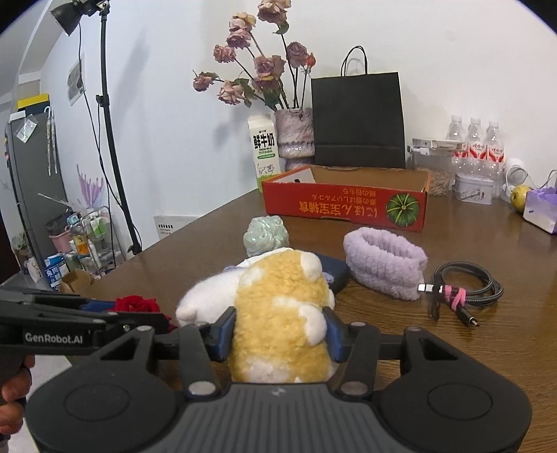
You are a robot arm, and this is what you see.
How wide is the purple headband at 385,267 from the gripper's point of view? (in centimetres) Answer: Approximately 6 cm
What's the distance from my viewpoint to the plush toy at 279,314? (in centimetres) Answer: Approximately 11 cm
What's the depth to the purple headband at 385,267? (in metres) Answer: Approximately 0.24 m
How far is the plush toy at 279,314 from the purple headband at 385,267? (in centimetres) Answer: Approximately 17 cm
